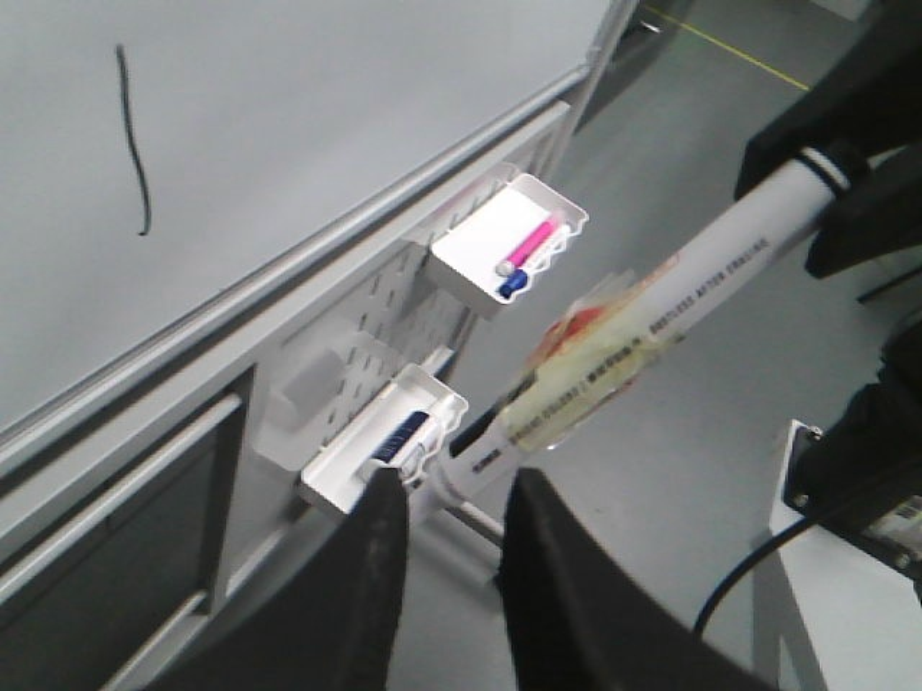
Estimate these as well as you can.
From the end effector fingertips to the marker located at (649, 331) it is 6.2 centimeters.
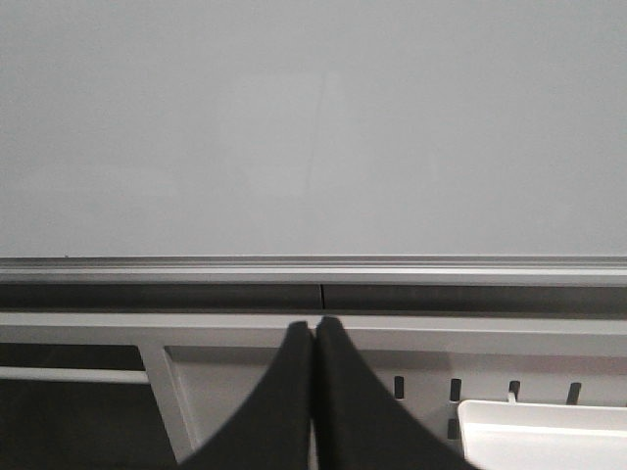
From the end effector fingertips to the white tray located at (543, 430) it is 29.8 centimeters.
